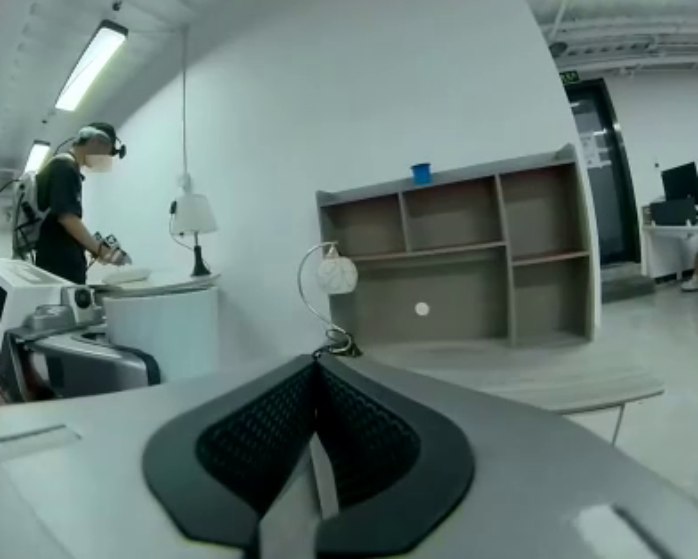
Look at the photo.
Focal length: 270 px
> I need to know if the spot at pixel (310,145) is closer than 200 cm to the camera. Yes or no?
yes
> Give a pixel on a shelf, and its distance along the optical axis in cm.
(463,248), 81.1 cm
> Tell me the distance between the camera and the spot at pixel (130,203).
177.8 cm
